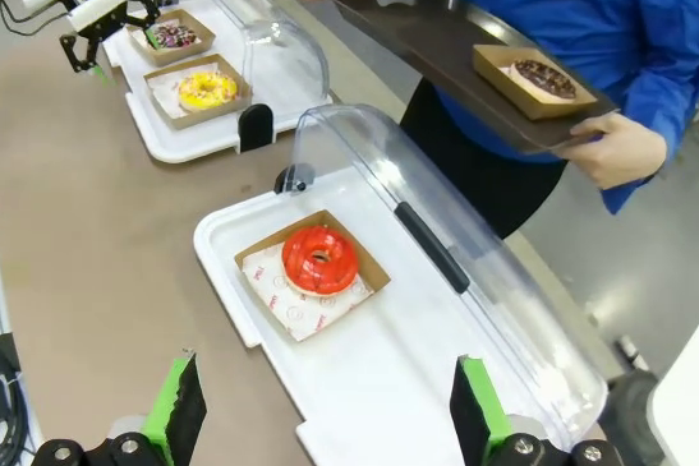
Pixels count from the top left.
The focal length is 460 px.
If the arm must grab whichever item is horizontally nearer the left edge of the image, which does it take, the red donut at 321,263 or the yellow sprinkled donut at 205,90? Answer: the yellow sprinkled donut
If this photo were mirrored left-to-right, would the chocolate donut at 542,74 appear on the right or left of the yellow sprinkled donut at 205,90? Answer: left
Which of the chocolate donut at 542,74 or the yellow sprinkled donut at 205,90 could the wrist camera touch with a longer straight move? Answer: the yellow sprinkled donut
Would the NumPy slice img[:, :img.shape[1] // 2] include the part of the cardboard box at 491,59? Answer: no
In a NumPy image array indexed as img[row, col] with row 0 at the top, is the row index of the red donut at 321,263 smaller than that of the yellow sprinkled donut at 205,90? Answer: no
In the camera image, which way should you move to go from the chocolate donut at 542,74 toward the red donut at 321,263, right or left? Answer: left
